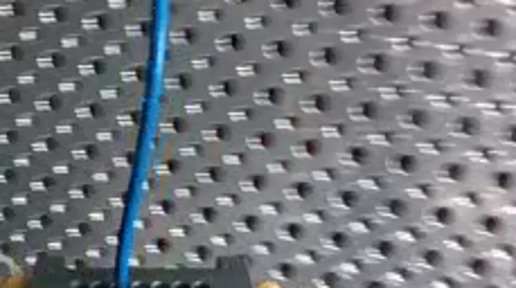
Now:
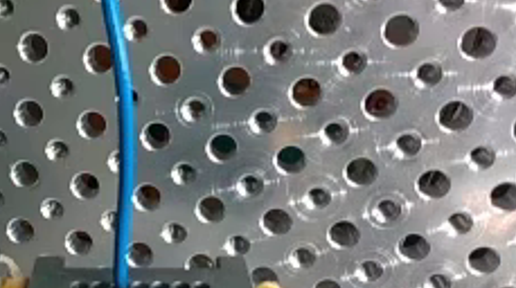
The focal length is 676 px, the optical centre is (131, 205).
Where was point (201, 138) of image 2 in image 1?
[278, 225]
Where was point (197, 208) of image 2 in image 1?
[274, 270]
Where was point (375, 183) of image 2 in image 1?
[392, 256]
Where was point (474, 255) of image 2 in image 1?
out of view
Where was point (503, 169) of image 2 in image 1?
[474, 249]
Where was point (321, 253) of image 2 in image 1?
out of view
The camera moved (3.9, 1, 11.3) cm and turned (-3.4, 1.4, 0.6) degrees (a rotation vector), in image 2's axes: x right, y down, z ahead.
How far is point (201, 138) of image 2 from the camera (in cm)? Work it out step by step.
Match in image 1: (278, 225)
Lens distortion: small
Corrected for the turn = (278, 225) rotated by (3.4, -1.4, -0.6) degrees = (261, 183)
Shift in x = 261 − 201 = 60 px
Pixels from centre = 261 − 131 = 130 px
Depth = (focal length × move right − pixels from centre × move ahead) / shift = (676 × 3.9 − 130 × 11.3) / 60 = (2636.4 − 1469) / 60 = 1167.4 / 60 = 19.5 cm
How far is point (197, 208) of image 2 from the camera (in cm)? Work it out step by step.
Match in image 1: (274, 270)
Lens distortion: small
Corrected for the turn = (274, 270) rotated by (3.4, -1.4, -0.6) degrees = (257, 228)
Shift in x = 257 − 197 = 60 px
Pixels from centre = 257 − 131 = 126 px
Depth = (focal length × move right − pixels from centre × move ahead) / shift = (676 × 3.9 − 126 × 11.3) / 60 = (2636.4 − 1423.8) / 60 = 1212.6 / 60 = 20.2 cm
